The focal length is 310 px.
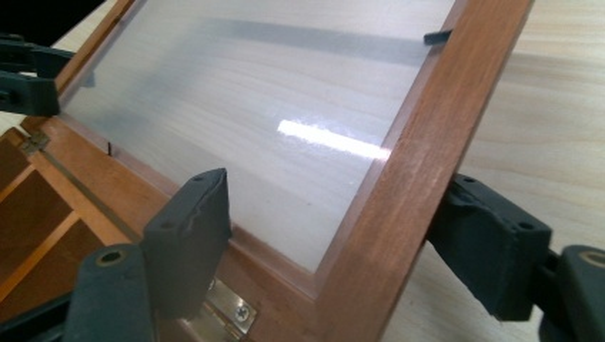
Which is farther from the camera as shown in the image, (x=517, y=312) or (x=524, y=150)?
(x=524, y=150)

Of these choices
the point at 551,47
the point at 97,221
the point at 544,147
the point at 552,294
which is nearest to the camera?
the point at 552,294

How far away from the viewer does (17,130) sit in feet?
0.639

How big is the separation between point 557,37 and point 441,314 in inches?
6.26

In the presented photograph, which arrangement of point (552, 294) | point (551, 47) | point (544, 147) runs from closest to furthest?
point (552, 294), point (544, 147), point (551, 47)

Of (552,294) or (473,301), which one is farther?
(473,301)

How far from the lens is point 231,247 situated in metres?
0.091

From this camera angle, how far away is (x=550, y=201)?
0.124 metres

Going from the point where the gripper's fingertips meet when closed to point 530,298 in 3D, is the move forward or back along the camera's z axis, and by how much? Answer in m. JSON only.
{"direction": "back", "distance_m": 0.046}

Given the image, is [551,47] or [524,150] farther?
[551,47]

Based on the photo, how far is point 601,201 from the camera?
11.9 cm

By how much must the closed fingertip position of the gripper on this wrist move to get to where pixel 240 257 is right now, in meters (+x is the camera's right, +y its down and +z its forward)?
(-0.027, 0.018, -0.023)

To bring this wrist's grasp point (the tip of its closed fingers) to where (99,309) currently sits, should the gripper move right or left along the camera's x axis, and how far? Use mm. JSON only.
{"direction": "left", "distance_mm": 42}

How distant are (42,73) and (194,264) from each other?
0.254 m

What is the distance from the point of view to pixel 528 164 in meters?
0.135

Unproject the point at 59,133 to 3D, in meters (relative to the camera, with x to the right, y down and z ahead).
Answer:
(-0.142, -0.022, 0.180)

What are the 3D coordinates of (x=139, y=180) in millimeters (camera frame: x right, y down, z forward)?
(-66, 4, 125)

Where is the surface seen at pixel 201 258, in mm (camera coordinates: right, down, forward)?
(-25, 22, 77)

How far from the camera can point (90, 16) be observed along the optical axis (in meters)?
0.442

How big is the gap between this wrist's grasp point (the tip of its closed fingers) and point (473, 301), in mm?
70

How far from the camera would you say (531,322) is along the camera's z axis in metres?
0.089

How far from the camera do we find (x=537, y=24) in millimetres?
174

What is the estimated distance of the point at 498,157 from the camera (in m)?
0.141

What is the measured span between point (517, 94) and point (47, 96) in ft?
0.866

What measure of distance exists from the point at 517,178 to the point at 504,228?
8.6 cm
